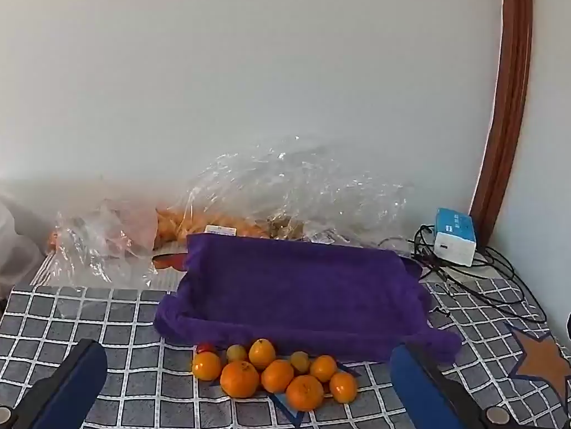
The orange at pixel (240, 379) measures 0.041 metres across.
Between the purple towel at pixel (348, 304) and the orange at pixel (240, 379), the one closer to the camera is the orange.
